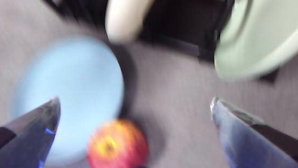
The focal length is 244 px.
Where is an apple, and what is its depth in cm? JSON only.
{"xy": [118, 147], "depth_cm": 27.6}
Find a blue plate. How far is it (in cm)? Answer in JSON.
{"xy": [70, 90], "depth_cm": 41.0}
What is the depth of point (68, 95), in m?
0.408
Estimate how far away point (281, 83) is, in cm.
31.4
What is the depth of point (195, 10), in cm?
39.9
